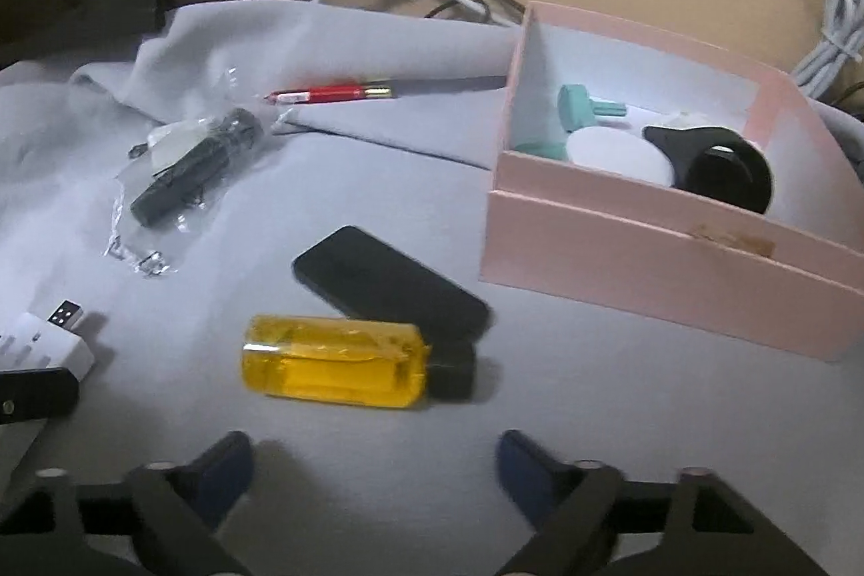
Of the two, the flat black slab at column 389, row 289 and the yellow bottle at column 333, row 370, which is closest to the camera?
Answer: The yellow bottle
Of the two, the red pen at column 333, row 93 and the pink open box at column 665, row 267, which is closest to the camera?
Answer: The pink open box
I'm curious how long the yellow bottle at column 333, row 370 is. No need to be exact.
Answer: 3 inches
